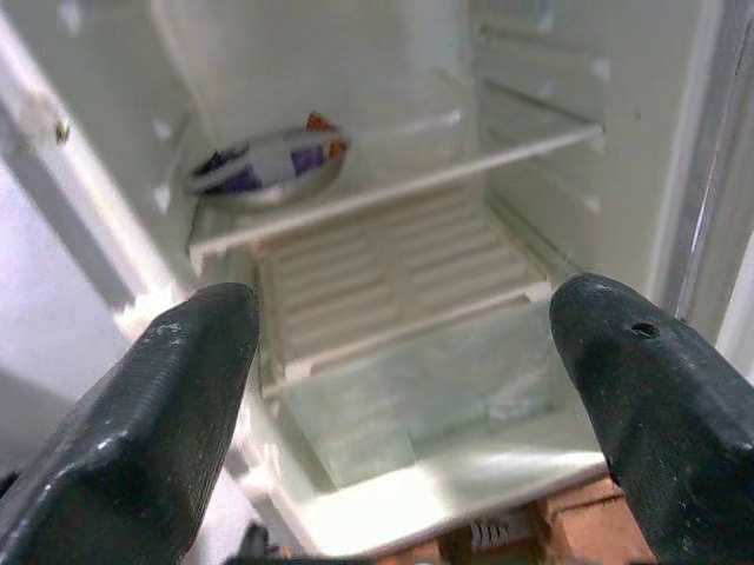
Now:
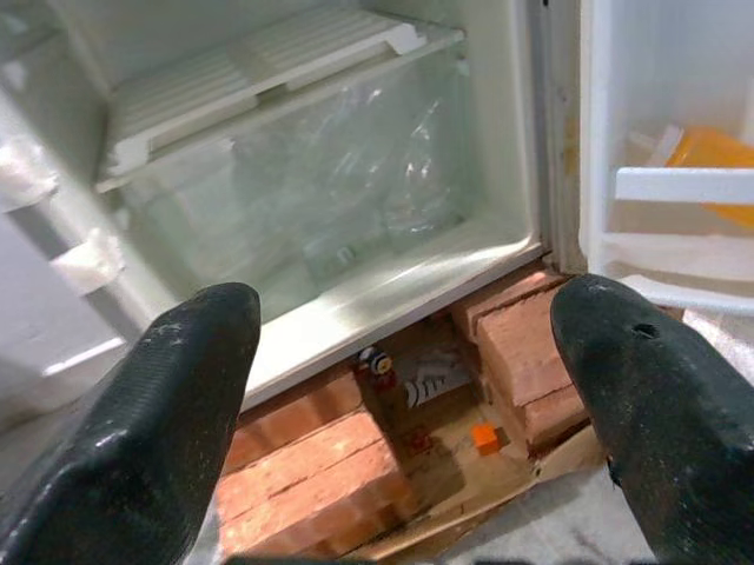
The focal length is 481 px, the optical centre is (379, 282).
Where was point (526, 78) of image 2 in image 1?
hidden
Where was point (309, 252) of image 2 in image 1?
[415, 428]
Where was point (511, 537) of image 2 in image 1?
out of view
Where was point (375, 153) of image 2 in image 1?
[492, 365]
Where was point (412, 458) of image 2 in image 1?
out of view
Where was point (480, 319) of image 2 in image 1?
[559, 513]
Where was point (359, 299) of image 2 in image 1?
[455, 478]
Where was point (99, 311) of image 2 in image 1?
[258, 509]
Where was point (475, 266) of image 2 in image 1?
[564, 469]
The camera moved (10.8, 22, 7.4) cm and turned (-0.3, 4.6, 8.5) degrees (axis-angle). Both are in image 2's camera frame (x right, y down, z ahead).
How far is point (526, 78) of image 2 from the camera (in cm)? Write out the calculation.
Match in image 1: hidden, so can't triangulate
Estimated depth ~ 43.2 cm
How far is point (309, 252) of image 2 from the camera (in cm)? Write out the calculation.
Match in image 1: (415, 428)
Lens distortion: small
Corrected for the turn = (415, 428) rotated by (0.3, -4.6, -8.5) degrees = (397, 421)
Parallax in y = 421 - 252 = 169 px
Pixels from centre = 421 - 282 = 139 px
Depth = (focal length * move down - pixels from centre * move ahead) / parallax = (481 * 22 - 139 * 7.4) / 169 = (10582 - 1028.6) / 169 = 9553.4 / 169 = 56.5 cm
